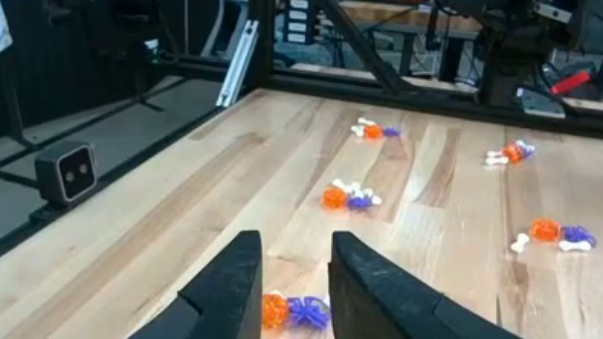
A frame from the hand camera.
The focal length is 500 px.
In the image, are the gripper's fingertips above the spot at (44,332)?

Yes

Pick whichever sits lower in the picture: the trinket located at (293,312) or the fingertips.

The trinket located at (293,312)

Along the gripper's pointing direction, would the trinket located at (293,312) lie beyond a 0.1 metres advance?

Yes

